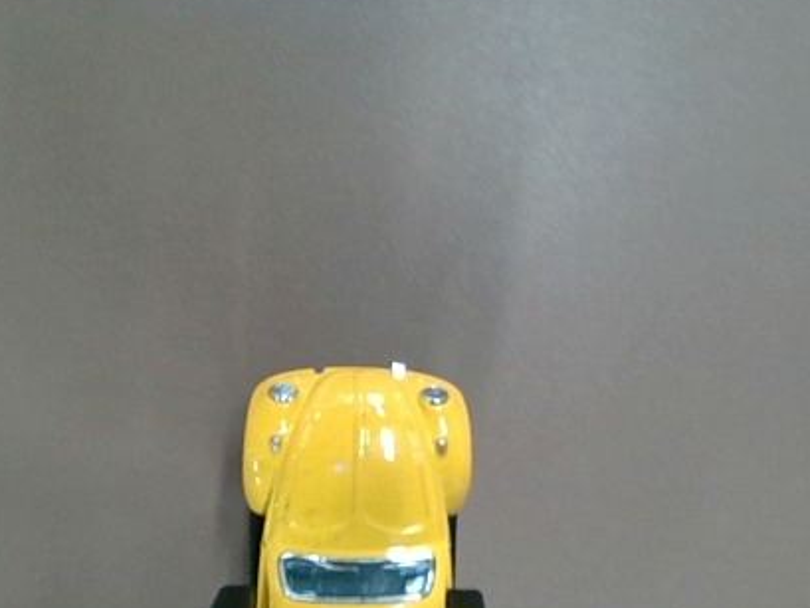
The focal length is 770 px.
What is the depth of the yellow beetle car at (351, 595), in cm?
14.1
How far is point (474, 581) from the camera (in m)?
0.210
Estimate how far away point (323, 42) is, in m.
0.204
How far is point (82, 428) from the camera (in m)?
0.201
